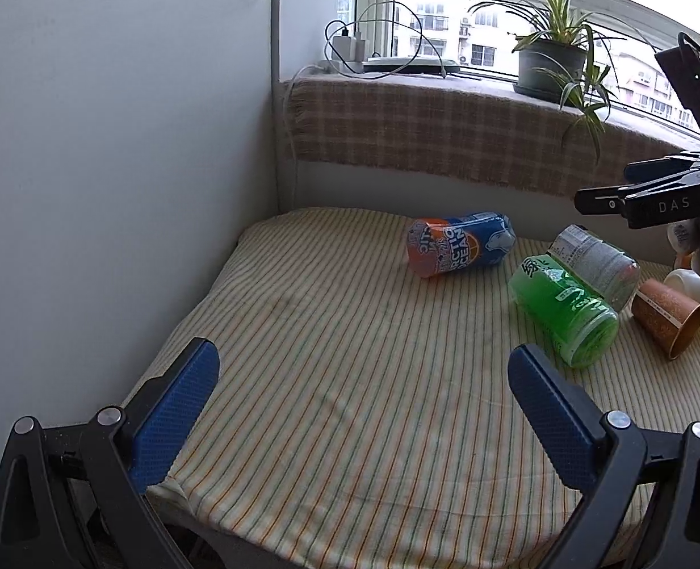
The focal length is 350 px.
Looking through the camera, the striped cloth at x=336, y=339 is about 0.320m away.
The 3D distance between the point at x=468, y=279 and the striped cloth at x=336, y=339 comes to 0.182m.
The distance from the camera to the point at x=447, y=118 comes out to 0.456m.
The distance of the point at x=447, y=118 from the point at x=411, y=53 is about 0.835m.
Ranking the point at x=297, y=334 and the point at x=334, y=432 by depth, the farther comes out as the point at x=297, y=334.
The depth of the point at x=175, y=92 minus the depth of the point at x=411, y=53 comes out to -0.744m.
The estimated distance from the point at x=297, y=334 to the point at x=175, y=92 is 0.287m.
